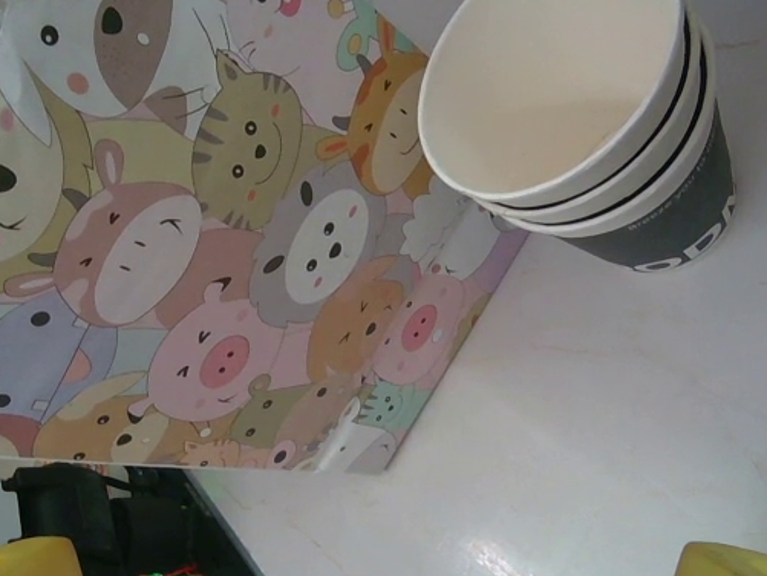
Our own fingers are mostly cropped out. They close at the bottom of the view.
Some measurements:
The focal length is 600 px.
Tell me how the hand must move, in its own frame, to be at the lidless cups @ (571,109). right 7.8 cm, up 5.2 cm, forward 19.0 cm
